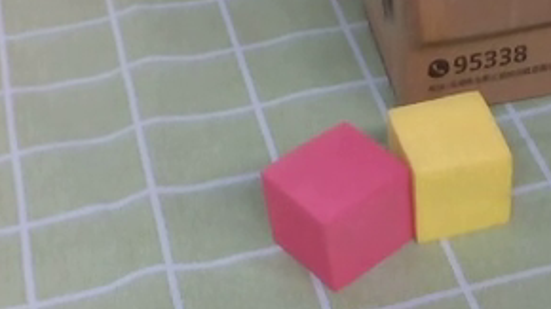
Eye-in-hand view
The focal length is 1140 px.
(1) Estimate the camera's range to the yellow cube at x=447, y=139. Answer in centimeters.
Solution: about 40.9 centimeters
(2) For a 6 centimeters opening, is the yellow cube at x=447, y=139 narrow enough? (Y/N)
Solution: Y
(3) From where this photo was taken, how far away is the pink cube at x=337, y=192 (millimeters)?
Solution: about 392 millimeters
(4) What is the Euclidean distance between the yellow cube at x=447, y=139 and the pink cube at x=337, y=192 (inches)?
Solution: about 1.8 inches
